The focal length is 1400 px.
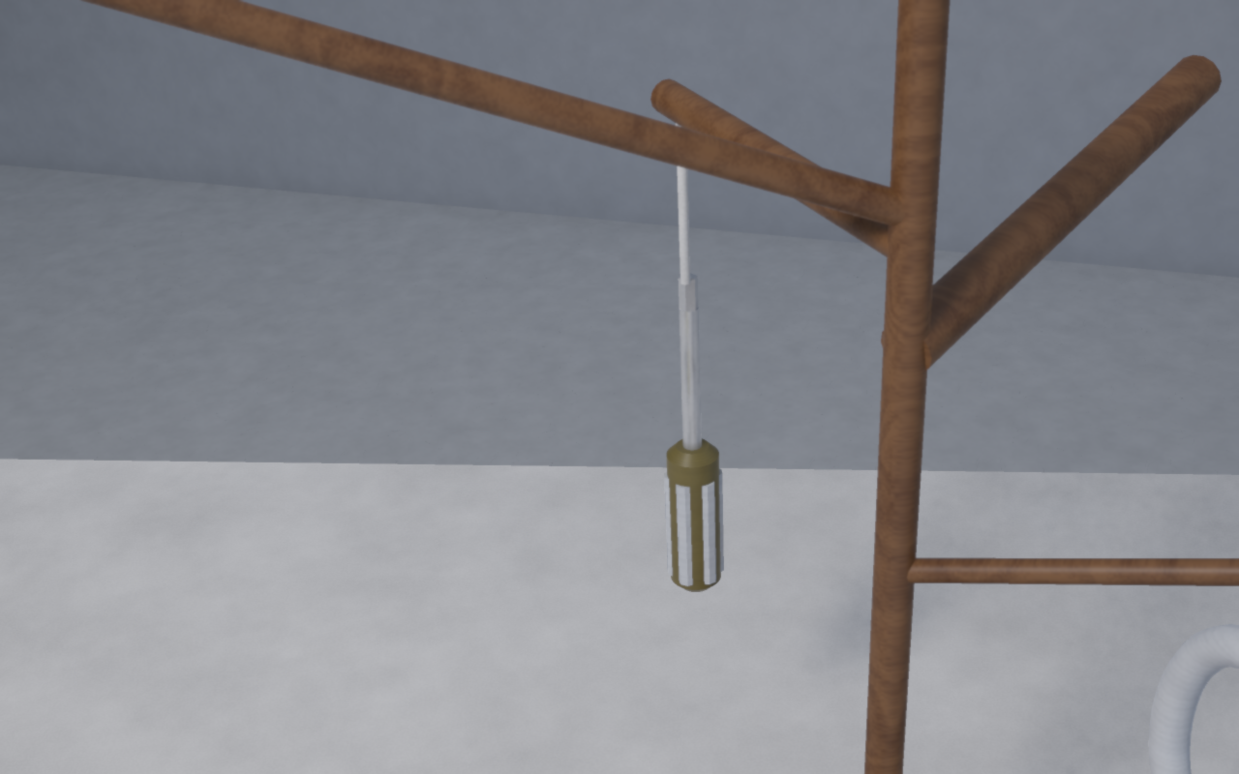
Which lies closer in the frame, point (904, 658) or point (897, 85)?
point (897, 85)

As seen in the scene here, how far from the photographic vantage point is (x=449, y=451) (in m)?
2.352

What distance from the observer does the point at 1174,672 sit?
1.125ft

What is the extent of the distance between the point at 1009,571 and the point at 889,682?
0.048m

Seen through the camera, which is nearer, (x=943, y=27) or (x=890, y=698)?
(x=943, y=27)

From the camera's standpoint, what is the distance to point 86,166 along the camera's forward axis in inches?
148.36

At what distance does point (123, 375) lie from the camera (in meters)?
2.665

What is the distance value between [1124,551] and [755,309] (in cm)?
218.6

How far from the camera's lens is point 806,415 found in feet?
7.881

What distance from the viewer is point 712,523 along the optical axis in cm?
43.6

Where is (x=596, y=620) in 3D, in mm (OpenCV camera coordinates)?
(-10, 100, 597)

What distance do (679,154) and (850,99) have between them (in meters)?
2.755

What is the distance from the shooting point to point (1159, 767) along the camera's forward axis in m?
0.357

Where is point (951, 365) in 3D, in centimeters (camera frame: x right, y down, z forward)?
(60.1, -3.9, 254.2)

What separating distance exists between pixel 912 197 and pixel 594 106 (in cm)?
7.0

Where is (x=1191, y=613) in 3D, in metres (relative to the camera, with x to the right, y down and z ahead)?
(0.237, 0.094, 0.582)

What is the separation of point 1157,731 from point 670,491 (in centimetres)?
15.5

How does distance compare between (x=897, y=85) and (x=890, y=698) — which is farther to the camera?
(x=890, y=698)

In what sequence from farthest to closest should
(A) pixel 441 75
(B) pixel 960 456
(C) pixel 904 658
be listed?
(B) pixel 960 456, (C) pixel 904 658, (A) pixel 441 75

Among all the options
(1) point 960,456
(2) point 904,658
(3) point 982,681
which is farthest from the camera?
(1) point 960,456

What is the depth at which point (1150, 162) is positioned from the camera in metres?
2.780

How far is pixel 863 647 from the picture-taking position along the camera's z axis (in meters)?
0.573

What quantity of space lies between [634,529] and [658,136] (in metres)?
0.396
